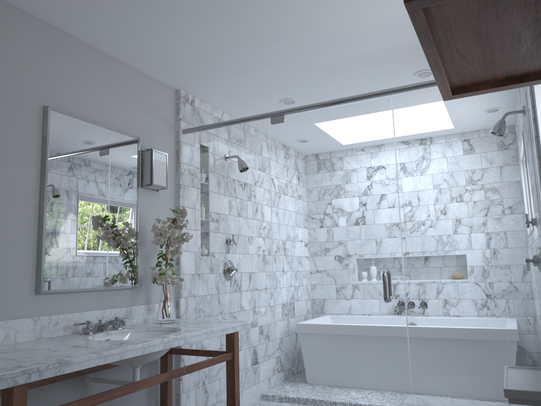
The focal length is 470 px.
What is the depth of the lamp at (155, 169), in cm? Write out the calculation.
Endpoints: (154, 149), (153, 190)
True span ≈ 27.6 cm
Span in the image = sqrt((154 - 153)^2 + (190 - 149)^2) = 41 px
Distance = focal length * true span / span in the image = 470 * 27.6 / 41 = 316.4 cm
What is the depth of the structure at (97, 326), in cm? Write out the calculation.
Endpoints: (73, 325), (128, 318)
True span ≈ 30.2 cm
Span in the image = sqrt((128 - 73)^2 + (325 - 318)^2) = 55 px
Distance = focal length * true span / span in the image = 470 * 30.2 / 55 = 258.1 cm
